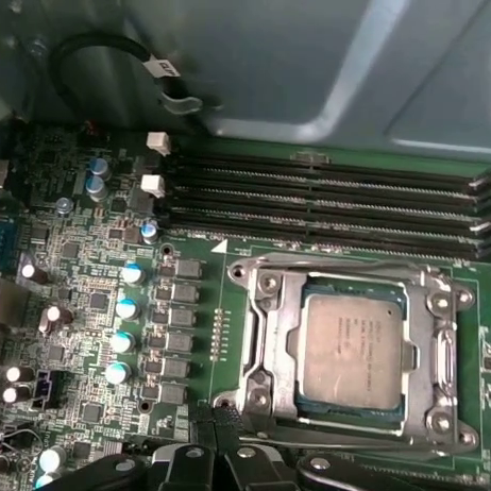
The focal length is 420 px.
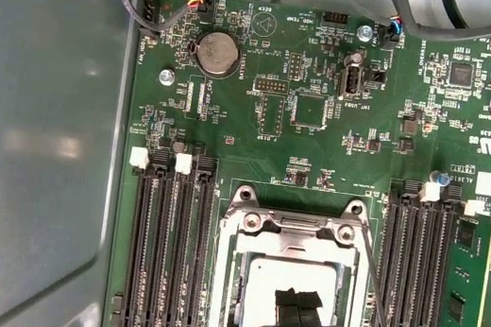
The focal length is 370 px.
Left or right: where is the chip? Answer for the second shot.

right

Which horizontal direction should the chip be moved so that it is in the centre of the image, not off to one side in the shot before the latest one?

left

